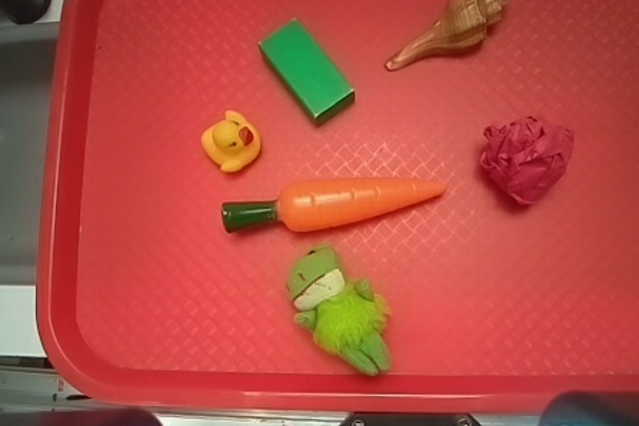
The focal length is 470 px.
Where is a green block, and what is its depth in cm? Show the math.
Position in the image: (306, 69)
Opposite edges: (286, 87), (326, 55)
Size in the image = √((326 − 286)² + (87 − 55)²) = 51 px
Actual size ≈ 3.2 cm
Distance = focal length × actual size ÷ size in the image = 470 × 3.2 ÷ 51 = 29.5 cm
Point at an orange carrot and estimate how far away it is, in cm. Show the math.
Position in the image: (336, 205)
Opposite edges: (221, 217), (444, 189)
Size in the image = √((444 − 221)² + (217 − 189)²) = 225 px
Actual size ≈ 13.4 cm
Distance = focal length × actual size ÷ size in the image = 470 × 13.4 ÷ 225 = 28.0 cm
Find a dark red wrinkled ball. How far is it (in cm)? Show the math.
Position in the image: (528, 159)
Opposite edges: (484, 146), (564, 173)
Size in the image = √((564 − 484)² + (173 − 146)²) = 84 px
Actual size ≈ 4.9 cm
Distance = focal length × actual size ÷ size in the image = 470 × 4.9 ÷ 84 = 27.4 cm
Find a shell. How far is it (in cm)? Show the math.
Position in the image: (458, 25)
Opposite edges: (438, 17), (470, 49)
Size in the image = √((470 − 438)² + (49 − 17)²) = 45 px
Actual size ≈ 2.7 cm
Distance = focal length × actual size ÷ size in the image = 470 × 2.7 ÷ 45 = 28.2 cm
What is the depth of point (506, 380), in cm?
27.4
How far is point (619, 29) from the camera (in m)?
0.297
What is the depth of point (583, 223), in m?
0.286
